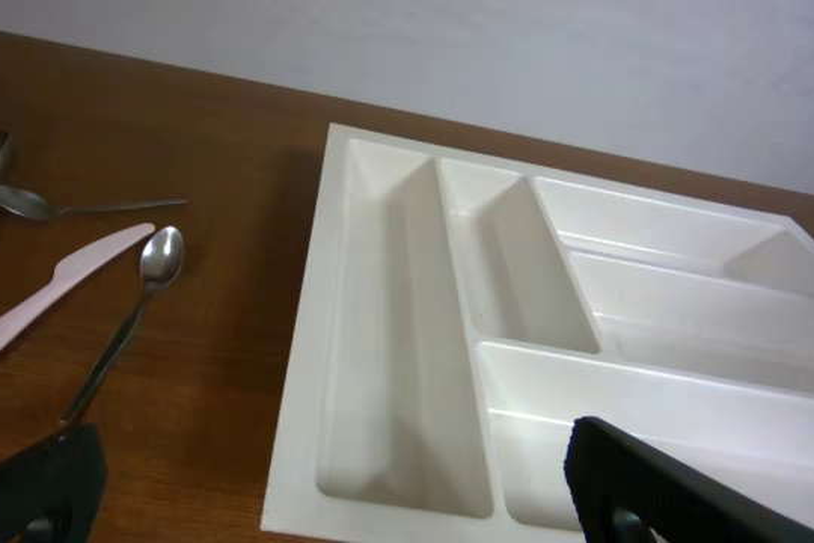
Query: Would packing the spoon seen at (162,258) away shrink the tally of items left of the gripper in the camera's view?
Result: Yes
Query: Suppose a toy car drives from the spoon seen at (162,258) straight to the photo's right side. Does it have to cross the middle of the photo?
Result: Yes
